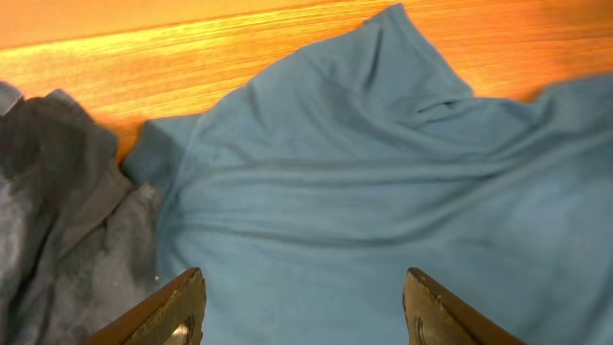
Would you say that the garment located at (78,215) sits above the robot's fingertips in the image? Yes.
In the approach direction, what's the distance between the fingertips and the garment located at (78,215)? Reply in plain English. The garment located at (78,215) is 140 millimetres ahead.
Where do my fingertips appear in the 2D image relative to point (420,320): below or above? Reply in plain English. In the 2D image, the fingertips are above point (420,320).
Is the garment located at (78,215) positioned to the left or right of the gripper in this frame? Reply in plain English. Left, judging by the image.
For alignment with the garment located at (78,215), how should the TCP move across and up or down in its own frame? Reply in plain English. Shift 187 millimetres to the left and 69 millimetres down.
